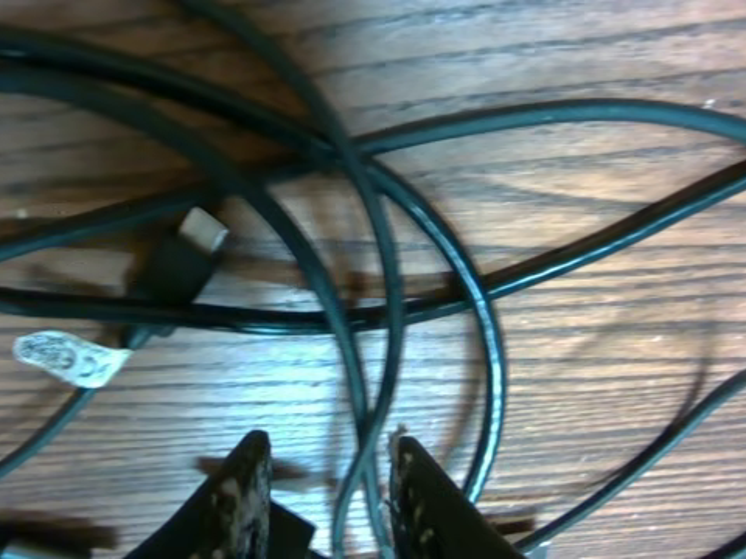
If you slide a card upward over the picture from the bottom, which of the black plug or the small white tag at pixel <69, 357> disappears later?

The black plug.

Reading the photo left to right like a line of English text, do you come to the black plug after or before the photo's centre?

Before.

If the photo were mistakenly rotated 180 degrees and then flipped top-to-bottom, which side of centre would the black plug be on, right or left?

Right.

